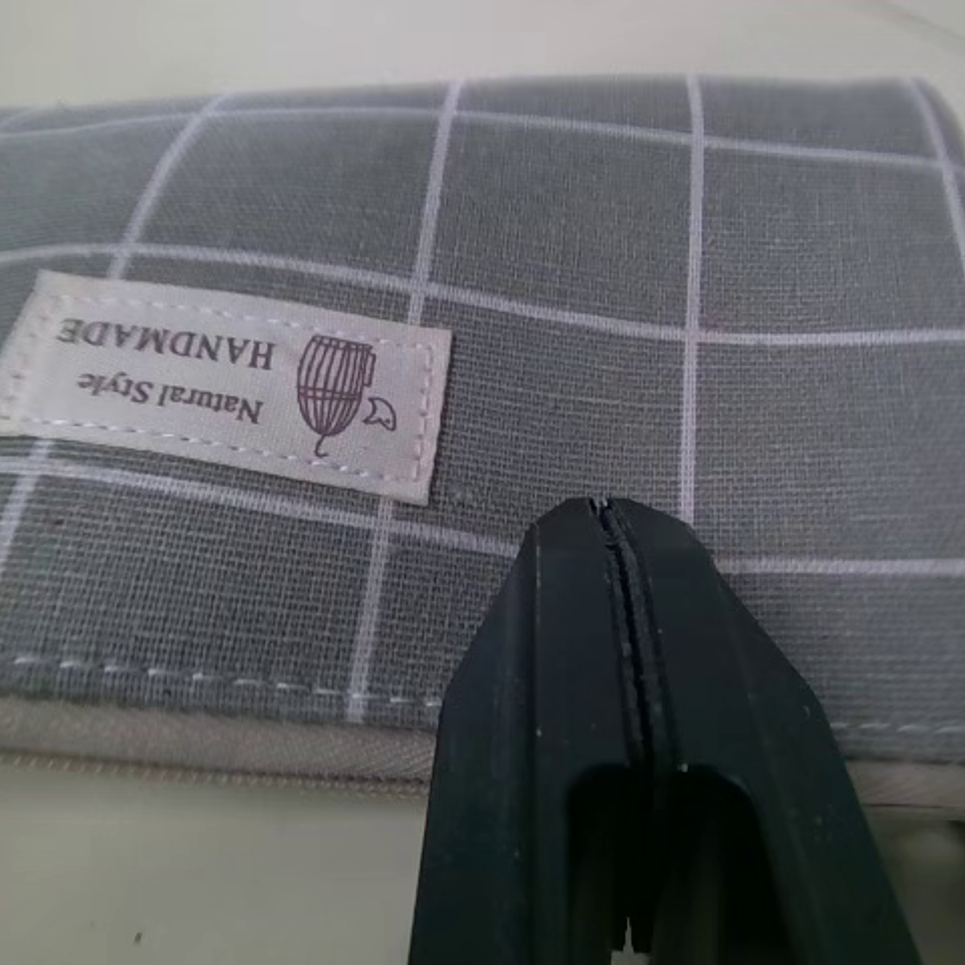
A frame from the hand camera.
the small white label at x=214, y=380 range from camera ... 0.102 m.
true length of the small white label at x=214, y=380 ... 0.059 m.
